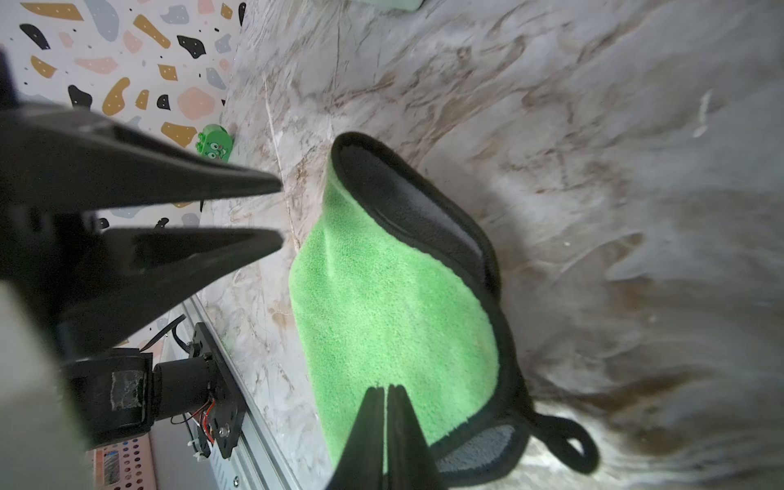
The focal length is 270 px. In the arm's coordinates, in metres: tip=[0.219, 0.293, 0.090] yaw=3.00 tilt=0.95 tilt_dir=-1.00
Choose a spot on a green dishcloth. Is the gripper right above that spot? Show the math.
Green dishcloth: pixel (393, 324)
Going straight down, the gripper lands at: (457, 373)
Error right in the picture ≈ -0.040 m
Error up in the picture ≈ 0.020 m
Picture right, in the arm's axes = (cos(yaw), sin(yaw)) = (cos(3.00), sin(3.00)) = (-0.990, 0.141)
Picture up, in the arm's axes = (-sin(yaw), cos(yaw)) = (-0.141, -0.990)
Move = error right × picture right + error up × picture up = -0.040 × (-0.990, 0.141) + 0.020 × (-0.141, -0.990) = (0.037, -0.025) m
Target = tip + move = (0.219, 0.293) + (0.037, -0.025) = (0.256, 0.268) m
Length of the move = √(0.037² + (-0.025)²) = 0.045 m
Lined up (within 0.02 m)? 0.045 ≥ 0.02, so no
